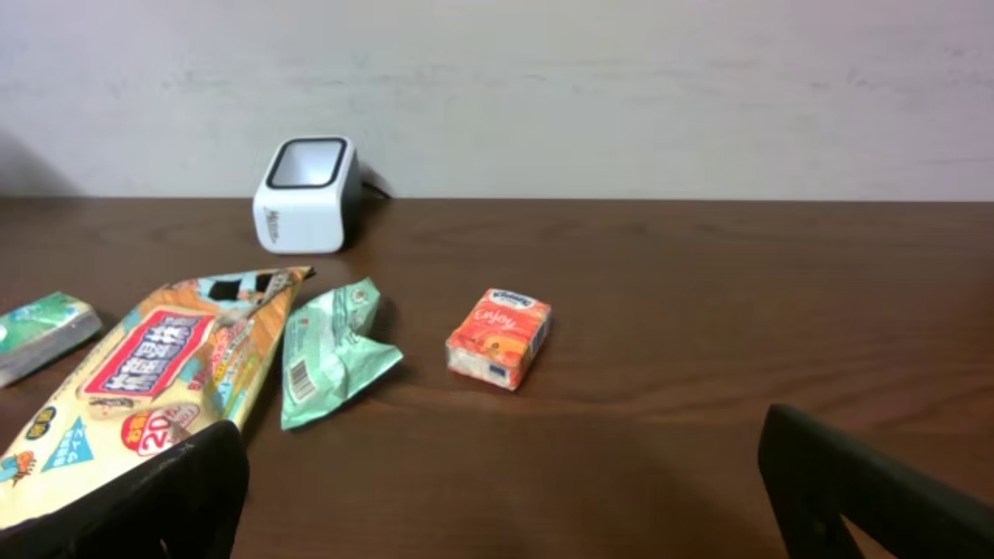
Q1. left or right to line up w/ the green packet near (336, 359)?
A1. Left.

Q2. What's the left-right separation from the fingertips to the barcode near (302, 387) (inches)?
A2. Left: 4.7 in.

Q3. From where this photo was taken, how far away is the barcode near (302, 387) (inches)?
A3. 12.2 in.

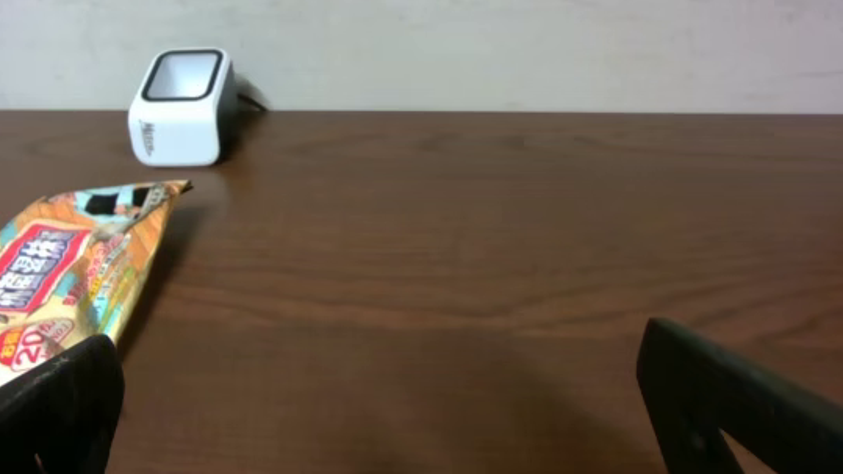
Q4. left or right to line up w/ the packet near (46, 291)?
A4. Left.

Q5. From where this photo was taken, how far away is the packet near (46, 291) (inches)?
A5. 11.8 in.

